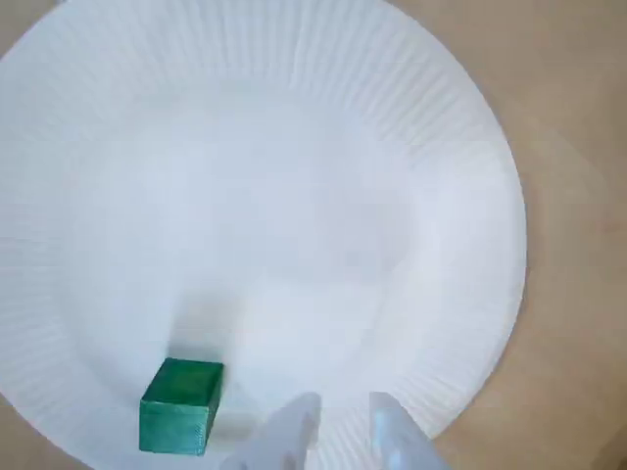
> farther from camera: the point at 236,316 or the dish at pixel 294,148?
The point at 236,316
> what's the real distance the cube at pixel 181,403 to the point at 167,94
10.5 centimetres
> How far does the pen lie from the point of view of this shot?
Not found
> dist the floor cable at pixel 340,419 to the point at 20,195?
Floor cable not found
